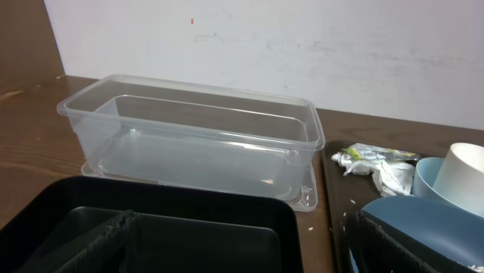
Compared with the jaws, is the black tray seen at (x=214, y=231) on the left or the right?
left
What is the forward (approach-axis) distance from the jaw tips to the black tray seen at (x=214, y=231) in centimetres? Digits only.
13.3
